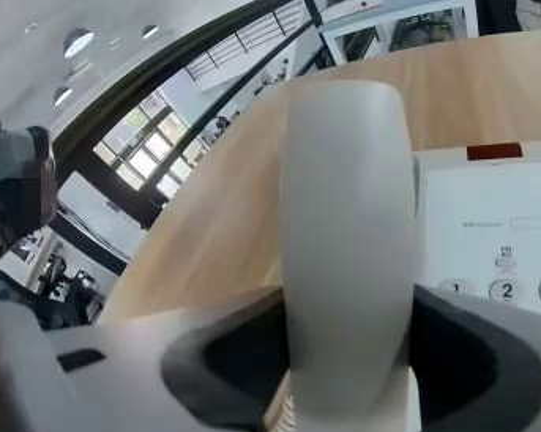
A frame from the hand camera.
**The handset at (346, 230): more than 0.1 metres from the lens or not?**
No.

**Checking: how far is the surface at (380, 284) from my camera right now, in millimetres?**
That's 67 millimetres.

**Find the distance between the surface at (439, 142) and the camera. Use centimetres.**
About 22.4 centimetres from the camera.

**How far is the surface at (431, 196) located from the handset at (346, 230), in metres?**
That's roughly 0.103 metres.

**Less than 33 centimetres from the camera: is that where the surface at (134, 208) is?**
No.

